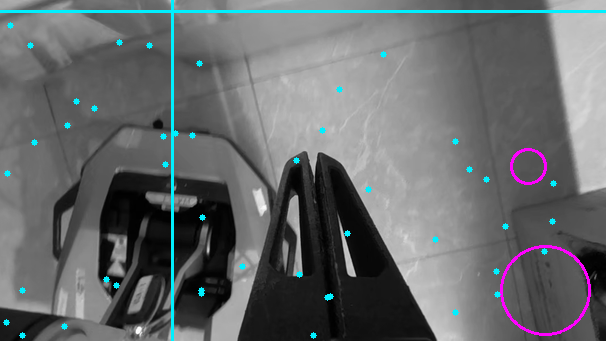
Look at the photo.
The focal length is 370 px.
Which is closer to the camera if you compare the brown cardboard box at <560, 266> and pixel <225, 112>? the brown cardboard box at <560, 266>
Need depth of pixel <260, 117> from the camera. 105.9 cm
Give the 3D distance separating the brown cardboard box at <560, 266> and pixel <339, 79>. 69.5 cm
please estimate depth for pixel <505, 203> 104.1 cm
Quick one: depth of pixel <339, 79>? 102.6 cm
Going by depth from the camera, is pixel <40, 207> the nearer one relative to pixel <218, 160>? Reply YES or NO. NO
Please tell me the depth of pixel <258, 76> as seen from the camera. 104.0 cm
